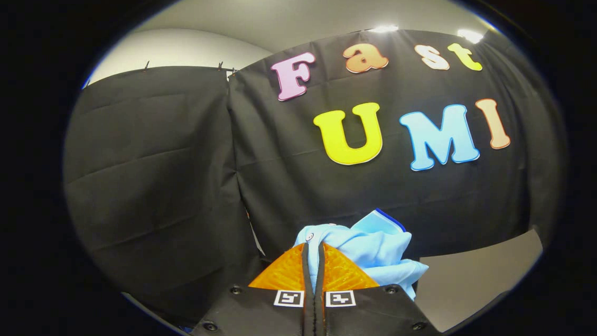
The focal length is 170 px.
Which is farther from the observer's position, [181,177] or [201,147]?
[201,147]

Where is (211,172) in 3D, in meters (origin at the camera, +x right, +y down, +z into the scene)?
(-0.439, 0.023, 0.776)

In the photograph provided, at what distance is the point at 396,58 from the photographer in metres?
0.584

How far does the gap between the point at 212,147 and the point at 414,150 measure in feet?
3.245

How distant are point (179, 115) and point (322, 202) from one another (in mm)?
879

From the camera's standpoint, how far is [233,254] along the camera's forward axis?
0.708 meters

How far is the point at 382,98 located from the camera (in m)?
0.670

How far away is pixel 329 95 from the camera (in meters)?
0.767

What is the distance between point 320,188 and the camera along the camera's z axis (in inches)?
31.28

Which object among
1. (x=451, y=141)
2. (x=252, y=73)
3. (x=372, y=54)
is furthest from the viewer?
(x=252, y=73)

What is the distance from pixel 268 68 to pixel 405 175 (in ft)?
3.373

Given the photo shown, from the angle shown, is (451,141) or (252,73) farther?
(252,73)

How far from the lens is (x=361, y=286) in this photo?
0.227 feet

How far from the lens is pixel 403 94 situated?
2.021ft

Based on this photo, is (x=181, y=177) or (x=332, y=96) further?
(x=332, y=96)

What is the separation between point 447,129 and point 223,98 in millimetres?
1242

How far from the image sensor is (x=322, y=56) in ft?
2.436

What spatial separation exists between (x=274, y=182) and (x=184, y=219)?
500 millimetres

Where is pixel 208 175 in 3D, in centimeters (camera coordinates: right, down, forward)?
(-45.0, 3.7, 76.0)

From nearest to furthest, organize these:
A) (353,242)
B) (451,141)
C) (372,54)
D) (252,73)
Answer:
(353,242) < (451,141) < (372,54) < (252,73)

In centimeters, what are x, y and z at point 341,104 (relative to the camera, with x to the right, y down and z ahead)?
(20.0, -35.5, 75.1)

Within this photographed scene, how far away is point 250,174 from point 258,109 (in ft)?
1.332

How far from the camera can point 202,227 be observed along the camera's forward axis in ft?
2.144
